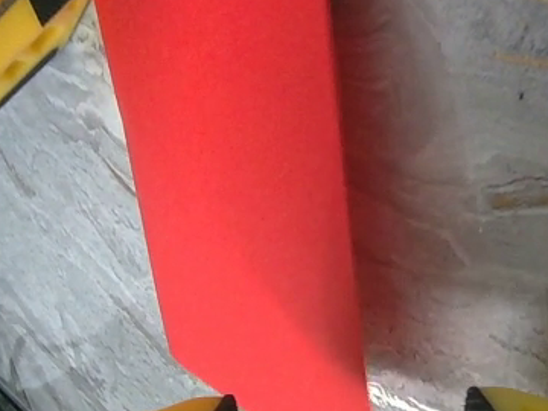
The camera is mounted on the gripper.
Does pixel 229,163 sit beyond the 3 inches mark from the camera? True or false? true
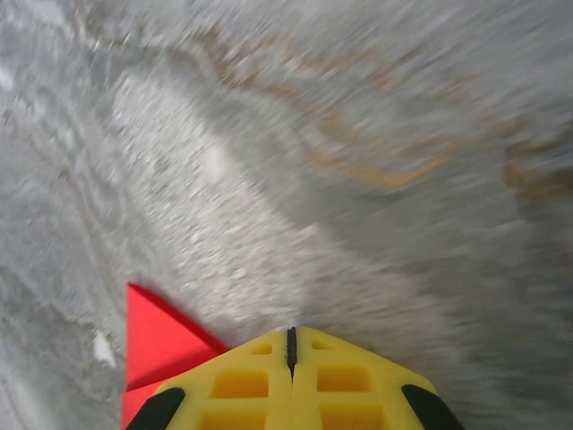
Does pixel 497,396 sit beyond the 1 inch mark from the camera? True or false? true
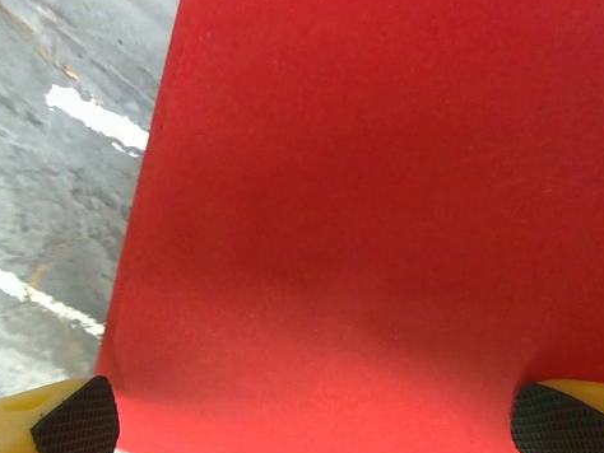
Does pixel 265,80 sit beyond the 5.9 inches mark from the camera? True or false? false
